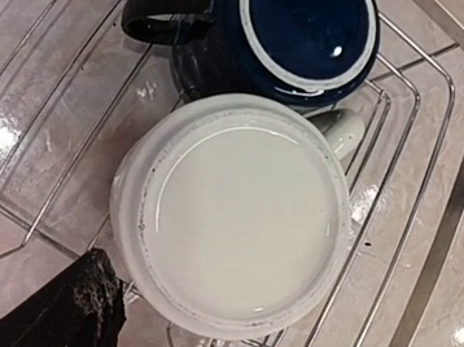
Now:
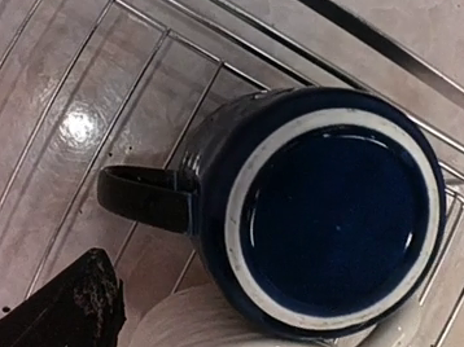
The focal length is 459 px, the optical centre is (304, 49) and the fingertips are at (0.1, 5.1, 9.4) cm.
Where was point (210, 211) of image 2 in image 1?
out of view
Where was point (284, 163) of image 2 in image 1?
out of view
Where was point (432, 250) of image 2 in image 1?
[372, 50]
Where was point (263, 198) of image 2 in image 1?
out of view
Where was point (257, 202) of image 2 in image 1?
out of view
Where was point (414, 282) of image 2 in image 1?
[360, 71]
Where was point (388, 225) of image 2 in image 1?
[342, 26]
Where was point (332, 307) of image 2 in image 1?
[305, 74]
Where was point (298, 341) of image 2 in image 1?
[279, 103]
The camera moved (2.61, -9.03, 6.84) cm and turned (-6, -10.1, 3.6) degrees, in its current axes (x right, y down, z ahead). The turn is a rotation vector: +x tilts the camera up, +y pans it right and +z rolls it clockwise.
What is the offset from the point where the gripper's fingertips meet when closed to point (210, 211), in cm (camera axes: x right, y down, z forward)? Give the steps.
In image 1: out of view, so can't triangulate
Depth ≈ 12.0 cm
Right of the camera ≈ -2.6 cm
Down from the camera ≈ 4.5 cm
From the fingertips = (right, down, depth) − fingertips = (-2.6, 4.5, 12.0) − (0.1, 5.1, 9.4) = (-2.7, -0.6, 2.6) cm
If I closed now, would that point be between the fingertips? no
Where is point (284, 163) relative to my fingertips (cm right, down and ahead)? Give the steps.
In image 1: out of view, so can't triangulate
Depth ≈ 12.7 cm
Right of the camera = (x − centre x) × depth / focal length = (284 − 304) × 12.7 / 459 = -0.6 cm
Down from the camera = (y − centre y) × depth / focal length = (163 − 49) × 12.7 / 459 = 3.2 cm
From the fingertips = (right, down, depth) − fingertips = (-0.6, 3.2, 12.7) − (0.1, 5.1, 9.4) = (-0.7, -1.9, 3.3) cm
If I closed now, would that point be between the fingertips? no
